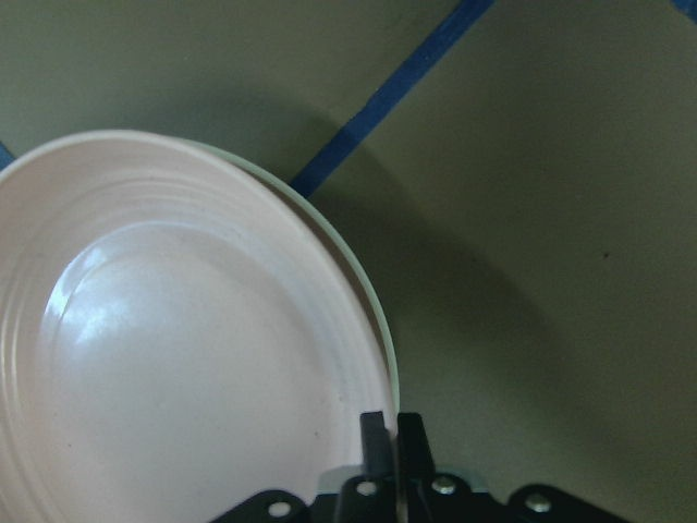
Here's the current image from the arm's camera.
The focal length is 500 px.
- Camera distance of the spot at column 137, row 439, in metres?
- around 0.221 metres
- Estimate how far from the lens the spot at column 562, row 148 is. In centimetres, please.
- around 20.1 centimetres
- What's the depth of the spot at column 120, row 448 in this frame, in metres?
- around 0.223 metres
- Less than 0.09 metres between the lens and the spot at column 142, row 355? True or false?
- false
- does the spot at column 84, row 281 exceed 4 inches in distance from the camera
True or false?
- true
